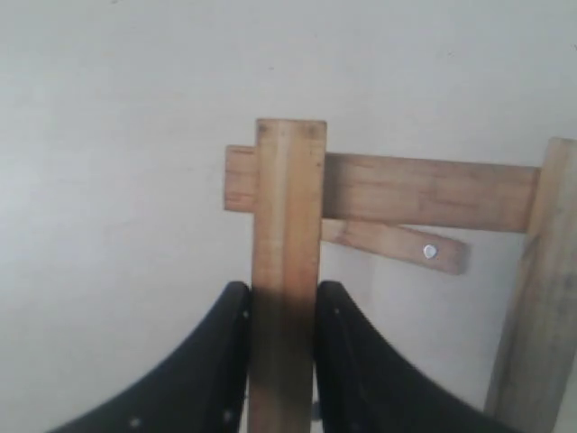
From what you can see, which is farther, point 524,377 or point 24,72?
point 24,72

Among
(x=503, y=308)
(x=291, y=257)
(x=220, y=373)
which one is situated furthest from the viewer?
(x=503, y=308)

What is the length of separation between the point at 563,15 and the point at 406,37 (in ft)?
0.30

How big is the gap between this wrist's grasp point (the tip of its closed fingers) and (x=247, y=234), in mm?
136

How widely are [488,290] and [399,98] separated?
119 mm

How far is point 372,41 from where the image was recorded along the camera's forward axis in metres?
0.26

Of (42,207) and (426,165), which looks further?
(42,207)

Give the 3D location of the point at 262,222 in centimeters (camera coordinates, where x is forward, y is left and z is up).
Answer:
(10.3, 0.6, -0.6)

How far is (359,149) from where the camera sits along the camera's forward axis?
0.838ft

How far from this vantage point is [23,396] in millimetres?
252

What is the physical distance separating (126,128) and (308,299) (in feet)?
0.64

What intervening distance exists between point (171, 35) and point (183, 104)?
41 millimetres

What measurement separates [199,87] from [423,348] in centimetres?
19.4

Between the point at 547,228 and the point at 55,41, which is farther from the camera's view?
the point at 55,41

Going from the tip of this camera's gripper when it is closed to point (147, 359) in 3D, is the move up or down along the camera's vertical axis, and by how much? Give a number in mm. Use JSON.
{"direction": "down", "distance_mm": 59}

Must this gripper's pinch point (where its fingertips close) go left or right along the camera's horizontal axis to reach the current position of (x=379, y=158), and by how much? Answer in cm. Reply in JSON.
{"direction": "right", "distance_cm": 2.4}

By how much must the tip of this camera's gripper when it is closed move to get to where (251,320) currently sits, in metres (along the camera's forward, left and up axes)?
(-0.027, 0.007, 0.006)

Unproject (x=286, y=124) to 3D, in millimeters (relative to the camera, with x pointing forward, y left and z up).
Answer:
(101, 0, 17)

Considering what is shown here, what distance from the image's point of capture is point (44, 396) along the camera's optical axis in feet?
0.83

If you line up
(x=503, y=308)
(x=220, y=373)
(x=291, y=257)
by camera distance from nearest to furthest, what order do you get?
(x=220, y=373), (x=291, y=257), (x=503, y=308)

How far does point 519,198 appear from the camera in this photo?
109 millimetres

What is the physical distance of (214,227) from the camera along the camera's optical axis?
0.25m

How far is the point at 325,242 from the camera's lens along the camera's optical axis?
0.831ft

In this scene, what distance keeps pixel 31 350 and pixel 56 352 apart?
0.01m

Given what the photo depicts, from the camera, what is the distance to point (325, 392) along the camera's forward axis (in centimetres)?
6.9

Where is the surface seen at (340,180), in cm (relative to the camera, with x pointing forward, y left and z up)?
(11.2, -1.3, 0.4)

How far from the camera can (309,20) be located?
26.1 centimetres
